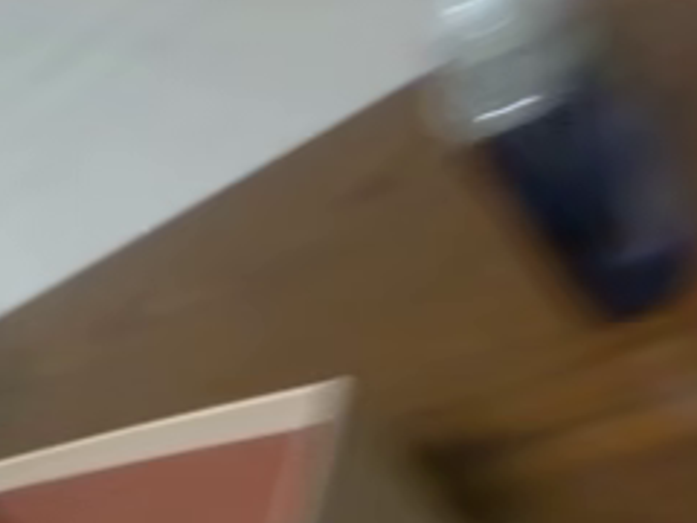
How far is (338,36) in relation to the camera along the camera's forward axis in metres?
0.580

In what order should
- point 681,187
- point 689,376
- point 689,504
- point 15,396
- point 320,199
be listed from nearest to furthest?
point 689,504 < point 689,376 < point 681,187 < point 320,199 < point 15,396

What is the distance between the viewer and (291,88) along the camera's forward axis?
600 mm

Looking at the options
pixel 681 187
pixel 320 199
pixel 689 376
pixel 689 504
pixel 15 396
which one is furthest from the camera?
pixel 15 396

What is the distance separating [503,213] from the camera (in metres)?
0.447

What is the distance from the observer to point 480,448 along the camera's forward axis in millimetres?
347

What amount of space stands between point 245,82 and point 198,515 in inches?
13.43

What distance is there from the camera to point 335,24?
0.576 metres

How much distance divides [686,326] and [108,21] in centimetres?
38.6

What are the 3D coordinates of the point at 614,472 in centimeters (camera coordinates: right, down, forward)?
(7.9, 6.5, 31.2)

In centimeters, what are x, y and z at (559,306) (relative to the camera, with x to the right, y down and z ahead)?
(7.6, 1.7, 38.3)

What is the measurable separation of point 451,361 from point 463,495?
0.224 ft

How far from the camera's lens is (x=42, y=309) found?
688mm

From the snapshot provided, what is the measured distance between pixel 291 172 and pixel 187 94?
84 mm

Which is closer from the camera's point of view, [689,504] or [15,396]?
[689,504]

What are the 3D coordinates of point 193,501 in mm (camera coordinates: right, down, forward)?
(-53, 82, 317)

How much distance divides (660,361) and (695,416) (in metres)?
0.027

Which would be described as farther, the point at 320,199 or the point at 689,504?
the point at 320,199

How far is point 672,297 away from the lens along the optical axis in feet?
1.159

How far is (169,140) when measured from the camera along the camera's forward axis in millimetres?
622

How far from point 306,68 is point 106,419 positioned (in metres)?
0.248

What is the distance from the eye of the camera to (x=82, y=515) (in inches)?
13.24
